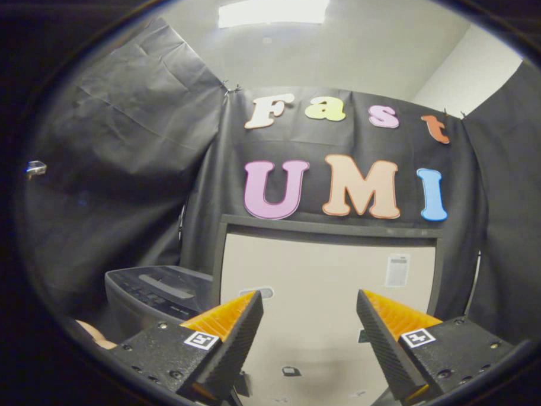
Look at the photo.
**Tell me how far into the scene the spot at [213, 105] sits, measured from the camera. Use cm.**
about 100 cm

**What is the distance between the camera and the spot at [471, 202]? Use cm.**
about 53 cm

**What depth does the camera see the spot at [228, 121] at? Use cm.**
about 93 cm

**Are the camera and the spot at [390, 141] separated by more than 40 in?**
no

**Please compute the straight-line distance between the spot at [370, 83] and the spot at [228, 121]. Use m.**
about 1.84 m

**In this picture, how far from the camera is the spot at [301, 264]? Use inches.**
about 7 in

